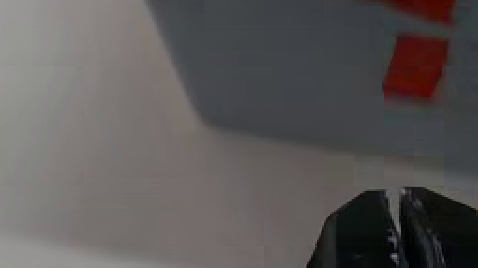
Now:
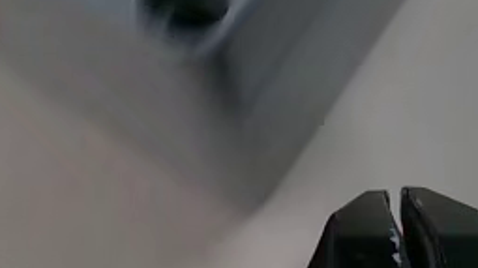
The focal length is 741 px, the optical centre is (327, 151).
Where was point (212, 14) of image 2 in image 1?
moved
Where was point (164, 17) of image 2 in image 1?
moved
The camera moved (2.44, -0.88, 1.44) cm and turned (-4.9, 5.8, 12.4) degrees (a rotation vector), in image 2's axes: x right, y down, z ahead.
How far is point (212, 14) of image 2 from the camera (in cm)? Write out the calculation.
Match in image 1: it moved, so can't triangulate
Depth ≈ 6.1 cm
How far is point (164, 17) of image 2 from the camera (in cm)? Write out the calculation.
Match in image 1: it moved, so can't triangulate
Depth ≈ 6.0 cm
